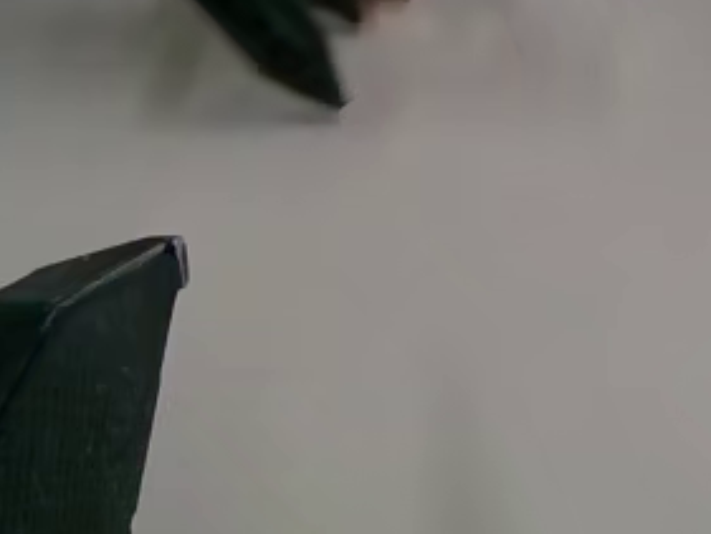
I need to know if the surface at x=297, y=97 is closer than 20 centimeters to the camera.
no
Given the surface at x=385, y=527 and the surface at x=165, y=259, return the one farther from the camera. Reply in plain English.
The surface at x=385, y=527 is deeper.
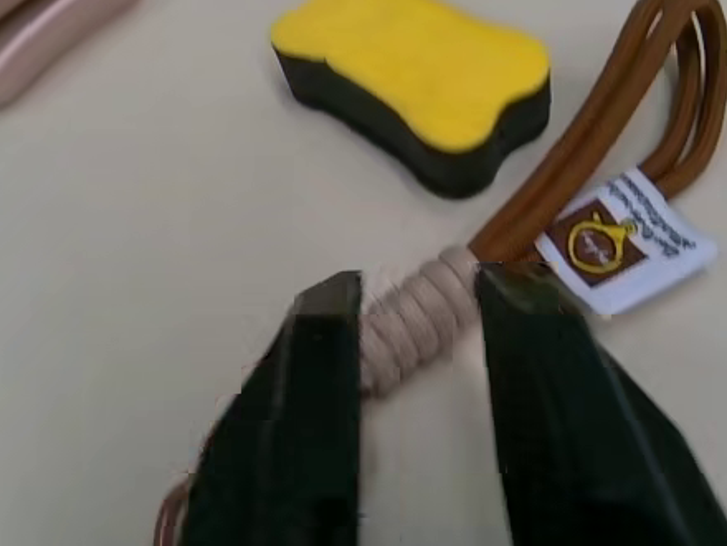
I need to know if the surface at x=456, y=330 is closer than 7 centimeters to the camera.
no
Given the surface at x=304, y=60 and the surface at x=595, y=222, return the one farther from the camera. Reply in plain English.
The surface at x=304, y=60 is deeper.
